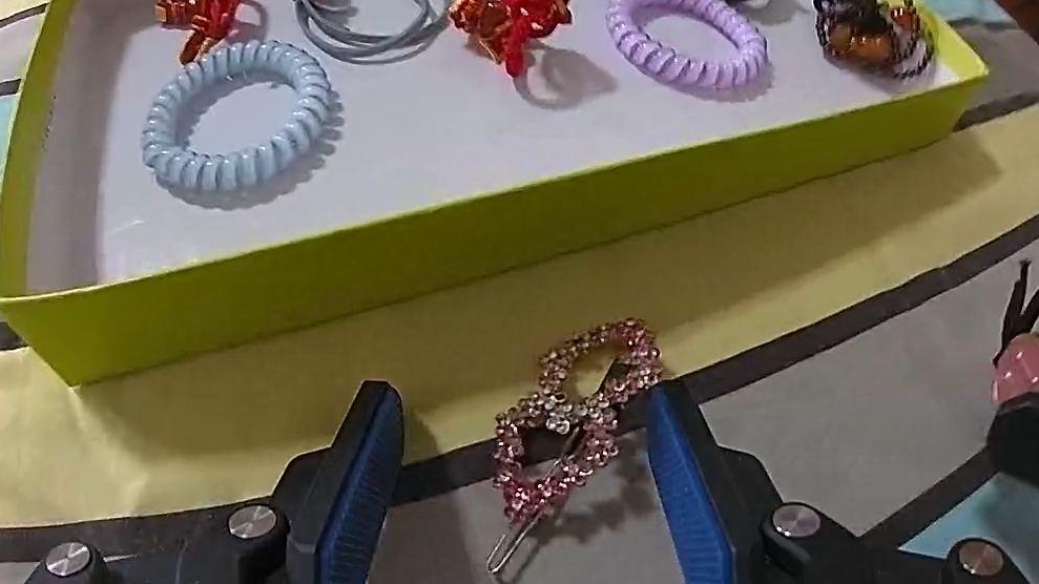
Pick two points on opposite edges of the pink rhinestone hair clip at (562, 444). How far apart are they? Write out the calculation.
Actual size ≈ 2.1 cm
Endpoints: (512, 406), (597, 471)
Size in pixels = √((597 - 512)² + (471 - 406)²) = 107 px
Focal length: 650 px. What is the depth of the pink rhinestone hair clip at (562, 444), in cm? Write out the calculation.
Depth = focal length · actual size / size in pixels = 650 · 2.1 / 107 = 12.8 cm
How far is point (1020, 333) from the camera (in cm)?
11.2
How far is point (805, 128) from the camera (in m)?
0.144
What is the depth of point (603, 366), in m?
0.135
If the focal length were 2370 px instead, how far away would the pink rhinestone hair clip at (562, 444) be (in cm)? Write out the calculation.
Depth = focal length · actual size / size in pixels = 2370 · 2.1 / 107 = 46.5 cm
